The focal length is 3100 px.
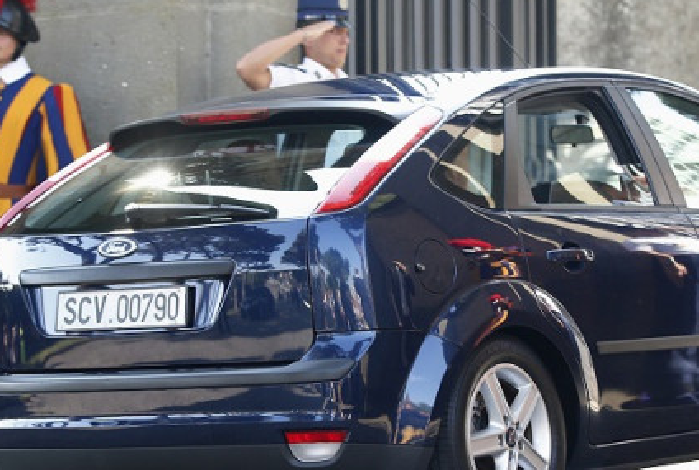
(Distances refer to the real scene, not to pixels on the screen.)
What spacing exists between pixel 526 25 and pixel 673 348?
593 centimetres

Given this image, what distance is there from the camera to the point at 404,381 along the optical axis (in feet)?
27.8

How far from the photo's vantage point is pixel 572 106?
396 inches

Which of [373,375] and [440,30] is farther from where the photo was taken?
[440,30]

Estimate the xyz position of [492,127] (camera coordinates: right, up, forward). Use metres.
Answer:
(0.43, 0.32, 9.35)

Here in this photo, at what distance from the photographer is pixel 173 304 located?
8606mm

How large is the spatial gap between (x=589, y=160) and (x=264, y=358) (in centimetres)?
180

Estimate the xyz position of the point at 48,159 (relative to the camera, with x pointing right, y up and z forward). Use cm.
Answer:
(-119, 30, 1232)

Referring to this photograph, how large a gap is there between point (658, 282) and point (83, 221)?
6.16 feet

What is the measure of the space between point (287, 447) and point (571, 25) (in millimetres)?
11804

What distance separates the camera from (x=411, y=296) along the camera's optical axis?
851 centimetres

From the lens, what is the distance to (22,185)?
12.3 metres

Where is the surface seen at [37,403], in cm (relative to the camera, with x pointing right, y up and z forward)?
(-89, -48, 885)

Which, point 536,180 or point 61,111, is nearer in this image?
point 536,180

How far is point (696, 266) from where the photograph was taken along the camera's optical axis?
9.98 m

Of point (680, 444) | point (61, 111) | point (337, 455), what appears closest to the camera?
point (337, 455)

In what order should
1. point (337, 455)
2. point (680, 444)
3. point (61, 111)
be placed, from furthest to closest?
point (61, 111) > point (680, 444) > point (337, 455)

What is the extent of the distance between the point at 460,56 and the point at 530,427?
5797 millimetres

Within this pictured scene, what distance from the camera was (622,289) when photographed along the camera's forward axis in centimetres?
953

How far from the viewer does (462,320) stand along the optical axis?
28.3 ft

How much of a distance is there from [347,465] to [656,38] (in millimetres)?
12473

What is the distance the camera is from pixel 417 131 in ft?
29.3
